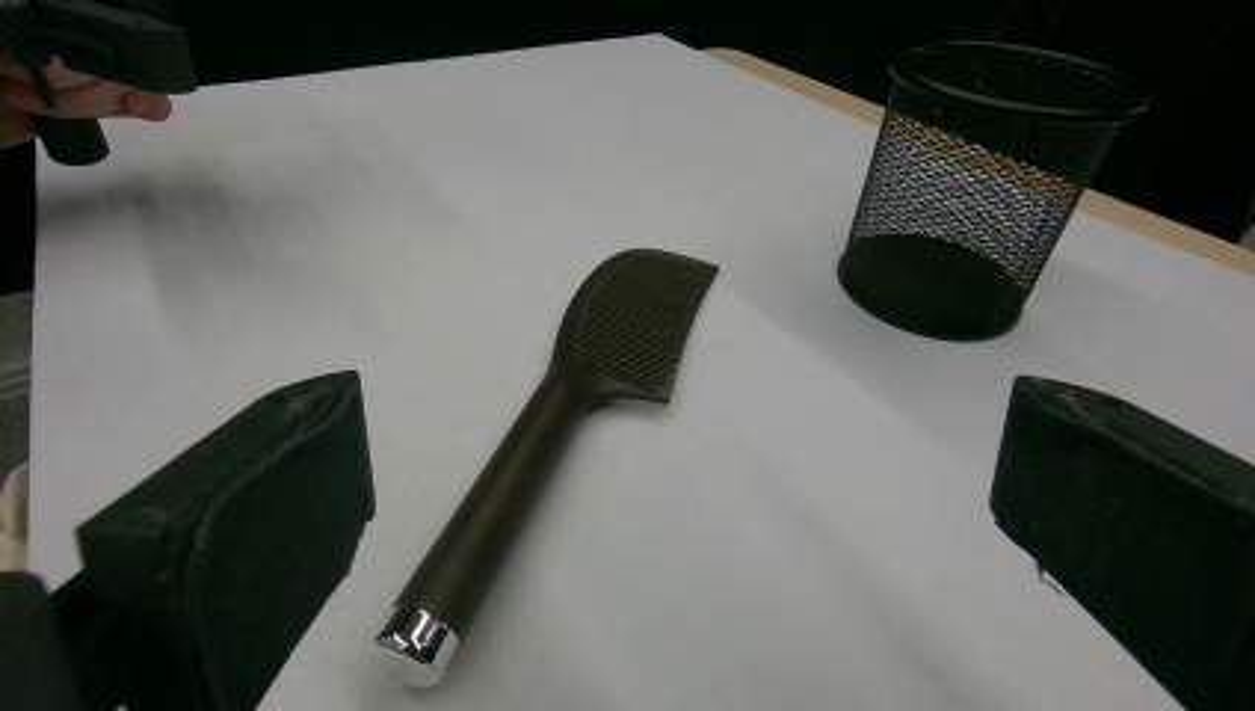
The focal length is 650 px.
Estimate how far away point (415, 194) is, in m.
0.36
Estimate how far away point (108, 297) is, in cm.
27.2
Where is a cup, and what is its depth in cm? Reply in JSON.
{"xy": [1004, 111], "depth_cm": 21.8}
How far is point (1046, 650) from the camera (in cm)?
17.2
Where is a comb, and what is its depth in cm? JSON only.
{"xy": [634, 306], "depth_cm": 27.5}
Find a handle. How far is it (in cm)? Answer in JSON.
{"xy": [442, 596], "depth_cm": 15.5}
